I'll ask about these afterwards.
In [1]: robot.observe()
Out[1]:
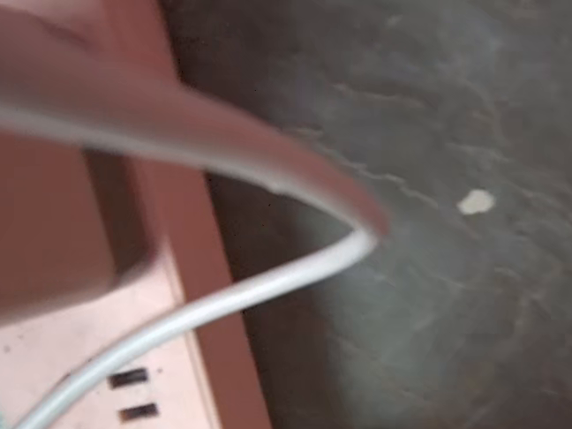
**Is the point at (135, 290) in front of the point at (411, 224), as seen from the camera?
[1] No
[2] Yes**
2

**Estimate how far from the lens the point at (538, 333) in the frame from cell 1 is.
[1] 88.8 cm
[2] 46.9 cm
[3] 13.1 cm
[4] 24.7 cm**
3

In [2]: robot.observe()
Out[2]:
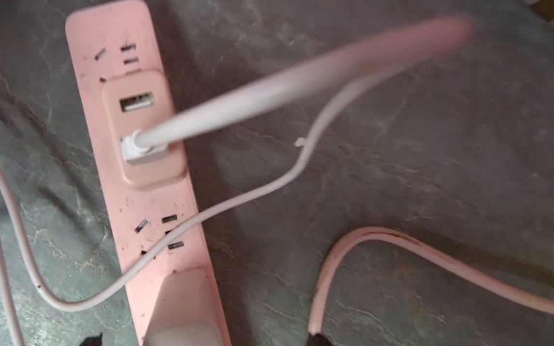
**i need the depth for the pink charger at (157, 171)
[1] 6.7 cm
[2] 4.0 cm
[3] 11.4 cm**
3

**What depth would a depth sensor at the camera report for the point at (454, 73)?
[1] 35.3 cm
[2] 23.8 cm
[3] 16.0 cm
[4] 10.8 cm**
2

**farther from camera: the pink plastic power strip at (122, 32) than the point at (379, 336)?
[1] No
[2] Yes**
1

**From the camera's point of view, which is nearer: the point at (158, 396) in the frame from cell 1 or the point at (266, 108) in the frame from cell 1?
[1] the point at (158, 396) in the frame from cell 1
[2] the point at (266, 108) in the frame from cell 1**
1

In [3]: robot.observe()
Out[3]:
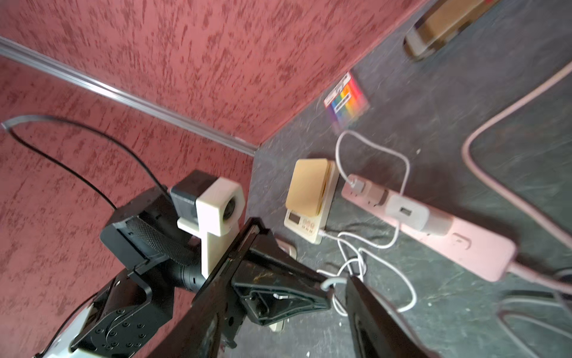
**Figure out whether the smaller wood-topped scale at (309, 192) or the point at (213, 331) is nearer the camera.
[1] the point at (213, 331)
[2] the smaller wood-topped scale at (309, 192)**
1

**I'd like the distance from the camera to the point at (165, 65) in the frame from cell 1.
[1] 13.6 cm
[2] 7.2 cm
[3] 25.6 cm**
1

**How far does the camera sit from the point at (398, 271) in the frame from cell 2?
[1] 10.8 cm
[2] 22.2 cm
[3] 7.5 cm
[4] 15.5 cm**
2

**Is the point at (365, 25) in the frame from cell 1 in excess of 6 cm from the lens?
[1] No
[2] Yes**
2

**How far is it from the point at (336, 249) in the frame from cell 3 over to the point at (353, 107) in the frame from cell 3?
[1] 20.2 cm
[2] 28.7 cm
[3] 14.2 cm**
2

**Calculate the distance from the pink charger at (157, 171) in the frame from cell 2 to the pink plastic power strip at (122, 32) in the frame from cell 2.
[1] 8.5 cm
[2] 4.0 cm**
1

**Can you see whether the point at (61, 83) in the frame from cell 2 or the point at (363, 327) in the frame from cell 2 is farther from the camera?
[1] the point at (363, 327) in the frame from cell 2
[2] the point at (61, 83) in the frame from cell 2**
1

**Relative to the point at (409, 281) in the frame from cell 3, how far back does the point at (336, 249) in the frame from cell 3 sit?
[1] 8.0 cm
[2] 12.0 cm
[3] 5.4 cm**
2

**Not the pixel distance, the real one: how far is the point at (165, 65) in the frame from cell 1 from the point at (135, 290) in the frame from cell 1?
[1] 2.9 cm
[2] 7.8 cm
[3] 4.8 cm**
3

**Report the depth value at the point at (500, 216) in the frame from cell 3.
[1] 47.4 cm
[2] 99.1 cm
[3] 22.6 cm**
3

